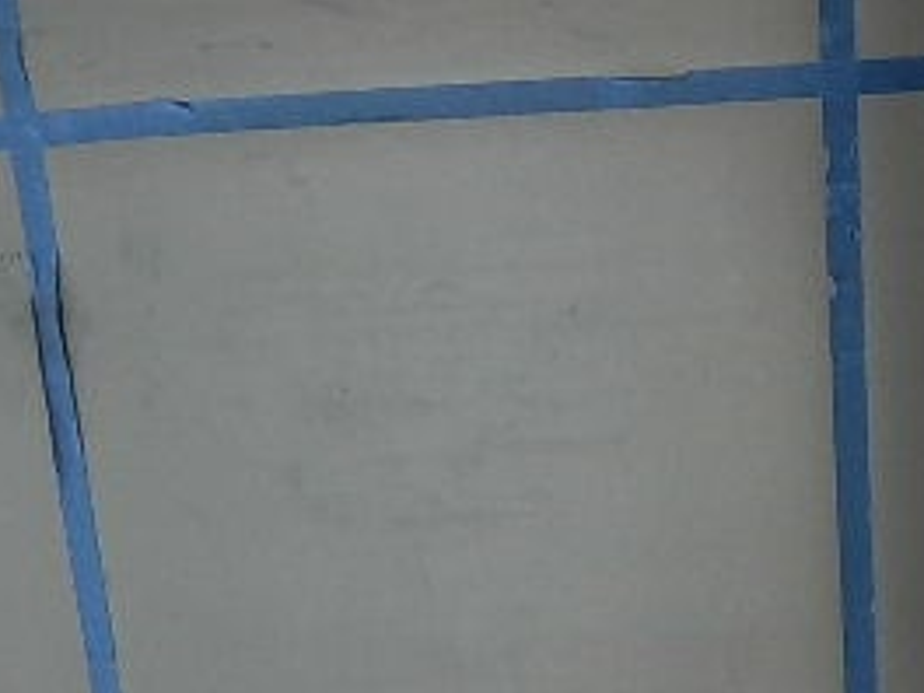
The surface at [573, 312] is 0 inches above the table.
